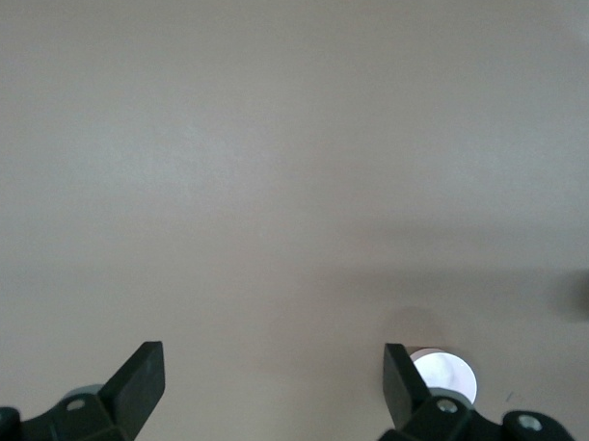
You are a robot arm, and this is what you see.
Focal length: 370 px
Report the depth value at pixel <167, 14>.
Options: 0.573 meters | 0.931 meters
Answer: 0.573 meters
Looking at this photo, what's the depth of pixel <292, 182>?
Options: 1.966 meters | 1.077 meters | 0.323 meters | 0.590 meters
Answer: 0.590 meters
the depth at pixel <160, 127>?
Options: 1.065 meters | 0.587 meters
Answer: 0.587 meters
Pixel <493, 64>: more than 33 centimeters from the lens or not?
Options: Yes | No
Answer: Yes
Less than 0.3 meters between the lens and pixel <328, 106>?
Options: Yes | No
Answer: No
